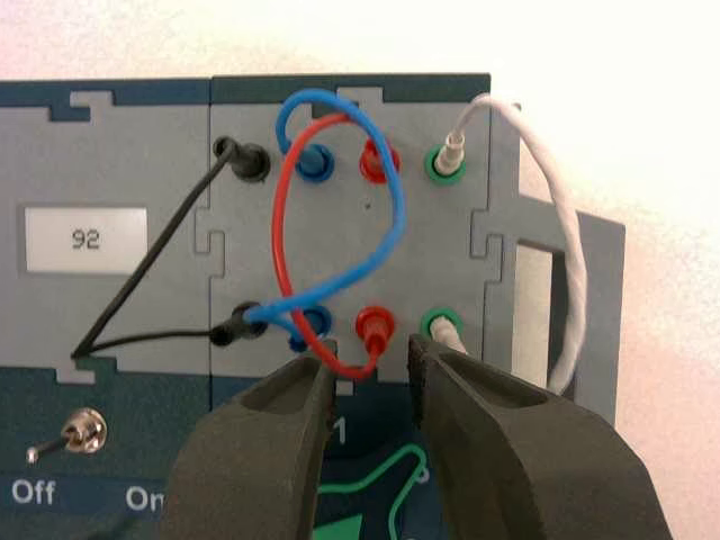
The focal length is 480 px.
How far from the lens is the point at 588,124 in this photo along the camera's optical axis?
0.243 m

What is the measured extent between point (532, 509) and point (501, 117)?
0.133 meters

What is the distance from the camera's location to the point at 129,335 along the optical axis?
0.178 meters

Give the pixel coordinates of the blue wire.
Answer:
[398,214]

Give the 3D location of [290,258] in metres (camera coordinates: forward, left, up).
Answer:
(0.174, 0.025, 0.004)

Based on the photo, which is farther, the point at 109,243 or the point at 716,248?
the point at 716,248

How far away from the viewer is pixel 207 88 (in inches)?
6.71

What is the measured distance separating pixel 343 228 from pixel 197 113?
0.223ft

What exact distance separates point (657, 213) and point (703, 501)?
0.497 feet

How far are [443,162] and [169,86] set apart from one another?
10.3cm

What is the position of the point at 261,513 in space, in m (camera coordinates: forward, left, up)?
(0.069, 0.014, -0.035)

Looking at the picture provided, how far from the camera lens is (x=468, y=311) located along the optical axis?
0.172 m

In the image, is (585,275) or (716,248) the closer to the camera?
(585,275)

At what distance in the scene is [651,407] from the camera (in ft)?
0.820

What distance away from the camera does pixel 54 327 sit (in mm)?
179

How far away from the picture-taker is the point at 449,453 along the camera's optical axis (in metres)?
0.113

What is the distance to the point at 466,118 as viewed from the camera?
0.163m

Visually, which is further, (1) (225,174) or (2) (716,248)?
(2) (716,248)
